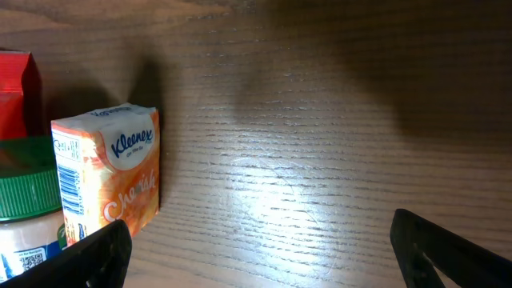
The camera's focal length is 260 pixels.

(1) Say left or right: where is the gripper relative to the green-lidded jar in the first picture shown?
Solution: right
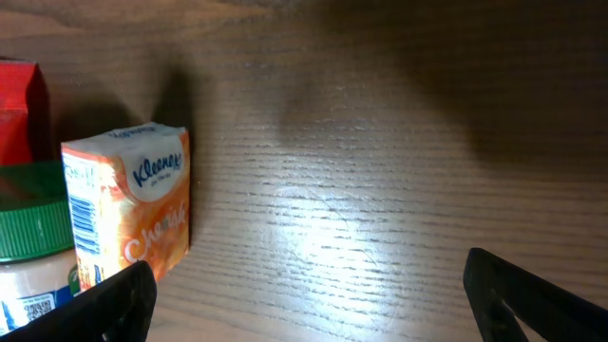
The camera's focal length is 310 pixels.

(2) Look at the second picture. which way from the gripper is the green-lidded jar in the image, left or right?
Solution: left
